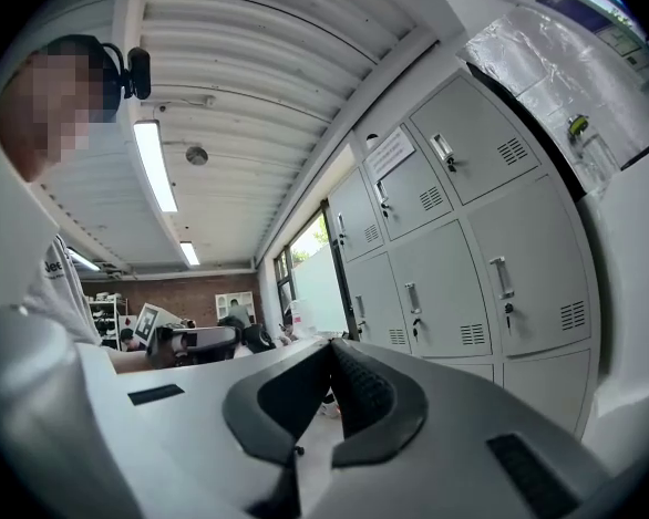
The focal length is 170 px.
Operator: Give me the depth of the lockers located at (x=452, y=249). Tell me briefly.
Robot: From the viewpoint of this photo, the lockers located at (x=452, y=249) is 428 mm away.
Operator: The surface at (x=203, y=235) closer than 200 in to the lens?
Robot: Yes
